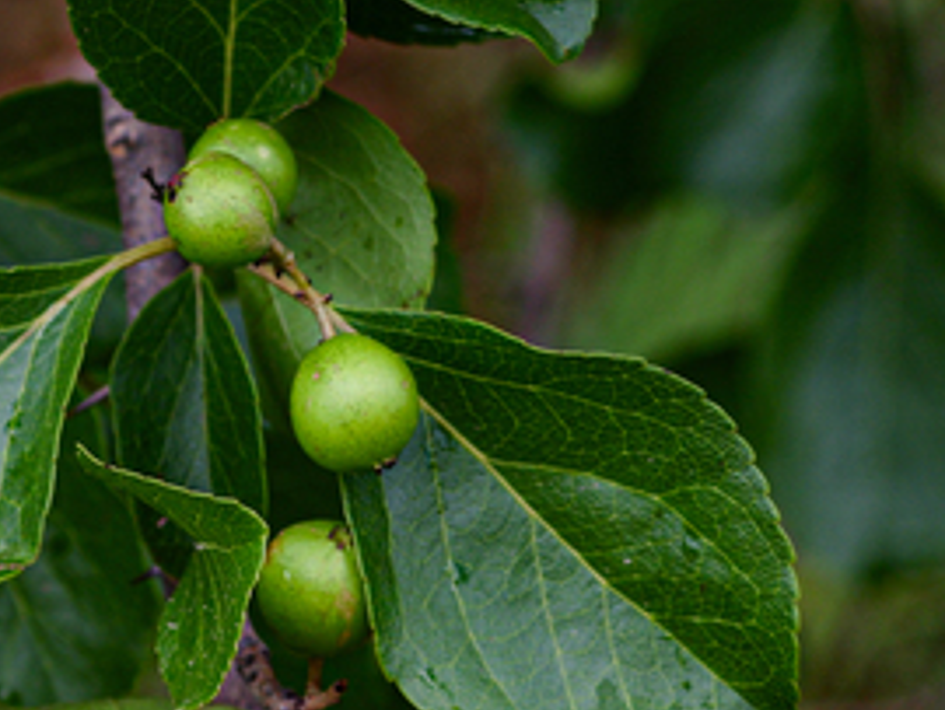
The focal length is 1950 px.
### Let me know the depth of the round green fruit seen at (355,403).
22.3 centimetres, roughly.

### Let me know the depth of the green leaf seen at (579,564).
23.3 centimetres, roughly.

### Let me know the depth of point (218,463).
24.9 centimetres, roughly.

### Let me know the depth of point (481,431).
24.0 centimetres, roughly.

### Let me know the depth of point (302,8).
23.8 centimetres, roughly.

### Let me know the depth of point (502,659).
23.2 centimetres, roughly.

